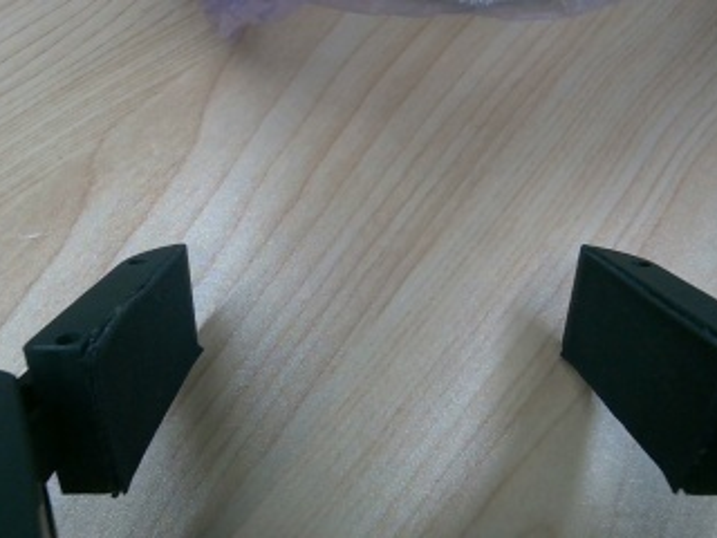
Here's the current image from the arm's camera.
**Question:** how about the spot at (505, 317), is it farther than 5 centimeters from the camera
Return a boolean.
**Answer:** True

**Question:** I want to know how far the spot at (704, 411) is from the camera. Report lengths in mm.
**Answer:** 63 millimeters

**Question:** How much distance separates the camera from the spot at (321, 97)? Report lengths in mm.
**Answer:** 134 millimeters

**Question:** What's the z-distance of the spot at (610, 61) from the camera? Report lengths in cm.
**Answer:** 14.4 centimeters

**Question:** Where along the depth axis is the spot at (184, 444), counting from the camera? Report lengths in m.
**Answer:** 0.094 meters

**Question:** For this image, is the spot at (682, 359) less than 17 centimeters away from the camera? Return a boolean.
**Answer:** True

